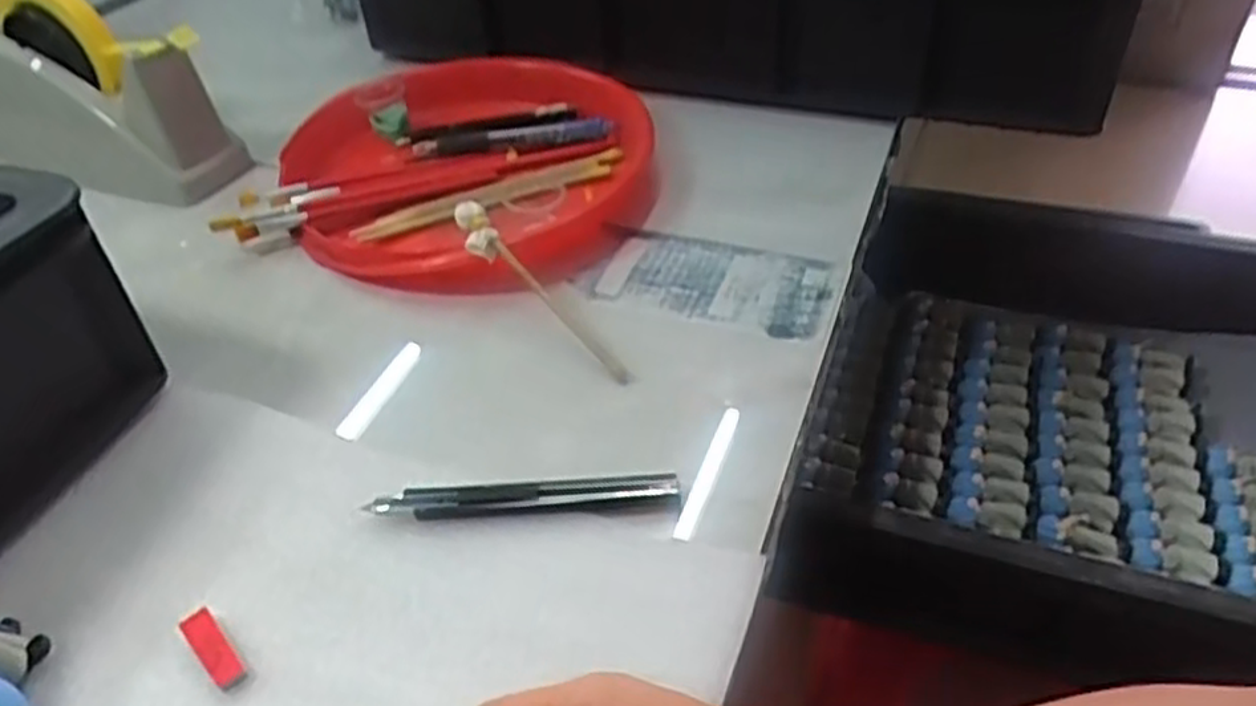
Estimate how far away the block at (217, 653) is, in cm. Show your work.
Opposite edges: (190, 613), (238, 684)
Physical span ≈ 3.3 cm
Span in pixels = √((238 - 190)² + (684 - 613)²) = 86 px
Focal length ≈ 900 px
Distance = focal length × physical span / span in pixels = 900 × 3.3 / 86 = 34.5 cm
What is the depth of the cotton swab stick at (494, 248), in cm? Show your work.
Opposite edges: (459, 203), (621, 384)
Physical span ≈ 13.3 cm
Span in pixels = √((621 - 459)² + (384 - 203)²) = 243 px
Distance = focal length × physical span / span in pixels = 900 × 13.3 / 243 = 49.3 cm
